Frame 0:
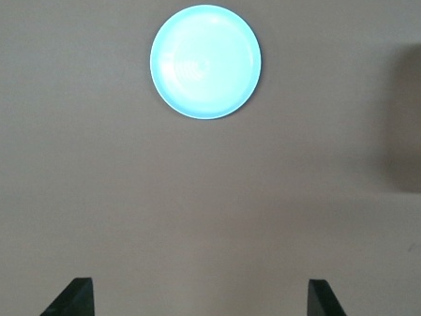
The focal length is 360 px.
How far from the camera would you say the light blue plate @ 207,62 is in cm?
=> Roughly 62.1 cm.
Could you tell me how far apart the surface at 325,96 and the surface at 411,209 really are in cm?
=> It's about 25.9 cm.
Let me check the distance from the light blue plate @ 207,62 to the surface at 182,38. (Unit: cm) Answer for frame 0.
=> Somewhere around 5.7 cm.
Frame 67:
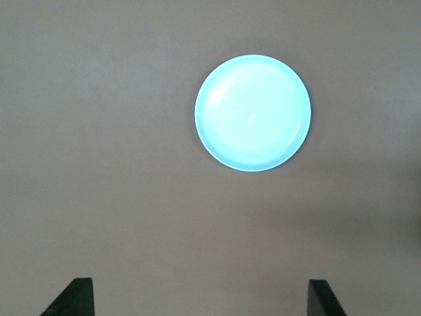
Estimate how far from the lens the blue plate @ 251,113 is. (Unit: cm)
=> That's 59.5 cm.
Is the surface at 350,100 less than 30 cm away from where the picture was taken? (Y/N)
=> N
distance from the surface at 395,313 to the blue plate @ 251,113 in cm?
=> Looks like 42.6 cm.
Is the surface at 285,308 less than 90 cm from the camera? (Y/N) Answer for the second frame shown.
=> Y
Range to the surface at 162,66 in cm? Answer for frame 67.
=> Depth: 60.7 cm.
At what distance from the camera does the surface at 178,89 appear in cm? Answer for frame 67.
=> Roughly 60.9 cm from the viewpoint.
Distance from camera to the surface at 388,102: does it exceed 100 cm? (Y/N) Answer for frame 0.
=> N
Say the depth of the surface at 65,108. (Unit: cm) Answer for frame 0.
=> 65.2 cm.
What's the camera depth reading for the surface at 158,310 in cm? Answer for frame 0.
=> About 70.0 cm from the camera.
